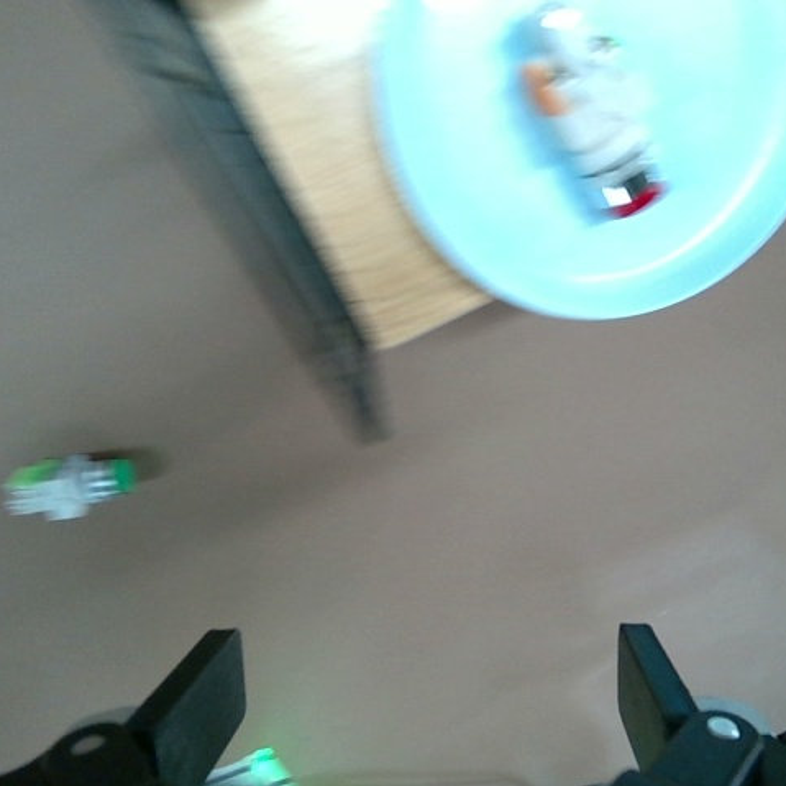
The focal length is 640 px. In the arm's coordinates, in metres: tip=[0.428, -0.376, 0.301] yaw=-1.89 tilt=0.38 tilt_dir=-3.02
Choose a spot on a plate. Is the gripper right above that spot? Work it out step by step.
Plate: at (734, 199)
Where the gripper would land: (383, 308)
Offset right in the image ~ 0.155 m
Offset up in the image ~ 0.087 m
Image right, in the arm's axes = (cos(yaw), sin(yaw)) = (cos(-1.89), sin(-1.89)) = (-0.314, -0.949)
Image up, in the arm's axes = (-sin(yaw), cos(yaw)) = (0.949, -0.314)
Move = offset right * image right + offset up * image up = 0.155 * (-0.314, -0.949) + 0.087 * (0.949, -0.314) = (0.034, -0.174) m
Goal = tip + move = (0.428, -0.376) + (0.034, -0.174) = (0.462, -0.550) m
Length of the move = sqrt(0.034**2 + (-0.174)**2) = 0.177 m
Lined up (within 0.02 m)? 0.177 >= 0.02, so no
